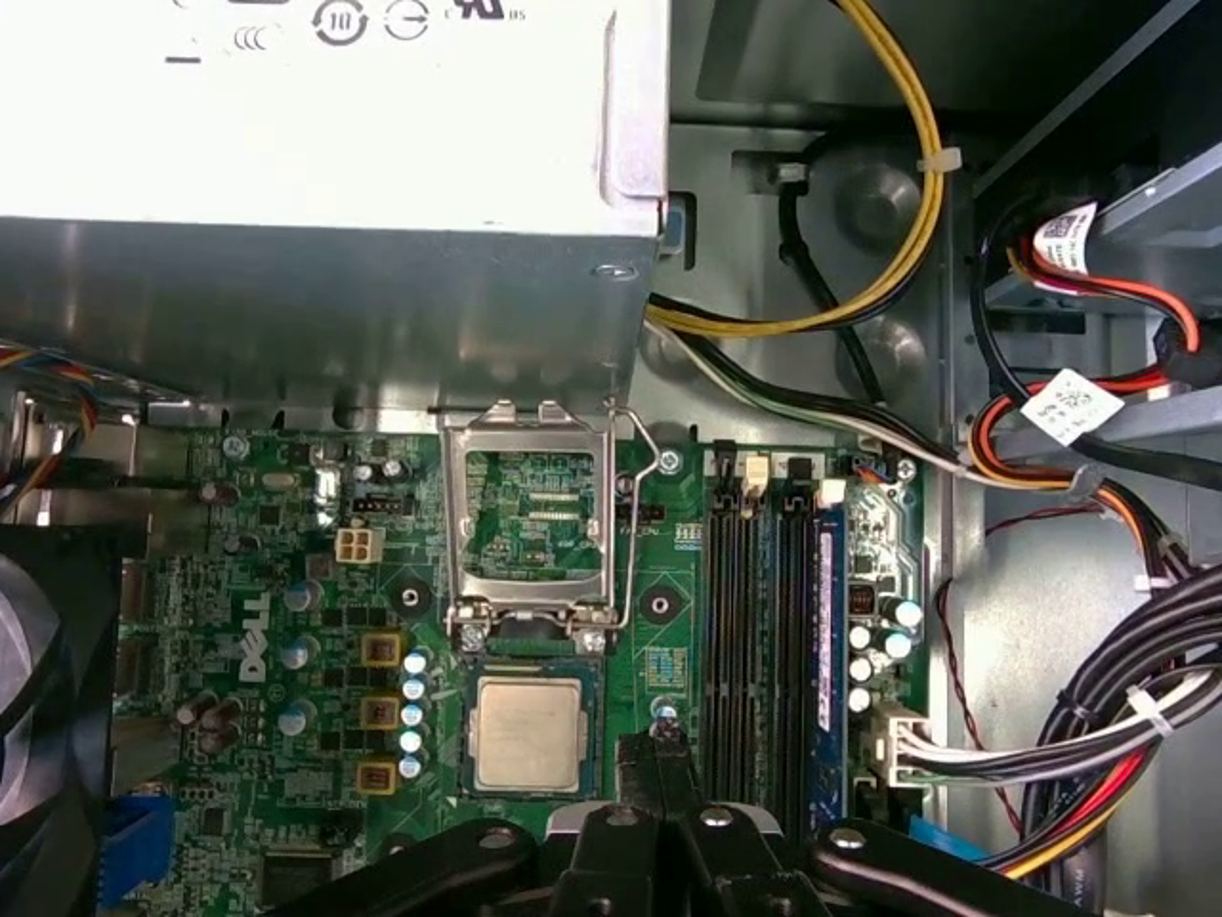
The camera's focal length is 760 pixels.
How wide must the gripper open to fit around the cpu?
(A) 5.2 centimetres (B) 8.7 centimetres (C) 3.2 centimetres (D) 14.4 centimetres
(C)

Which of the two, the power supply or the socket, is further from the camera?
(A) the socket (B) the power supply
(A)

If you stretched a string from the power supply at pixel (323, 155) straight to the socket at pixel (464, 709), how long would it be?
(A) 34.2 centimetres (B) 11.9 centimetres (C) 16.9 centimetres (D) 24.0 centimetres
(C)

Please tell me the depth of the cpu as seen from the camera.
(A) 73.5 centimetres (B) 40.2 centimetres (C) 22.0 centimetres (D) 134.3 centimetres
(C)

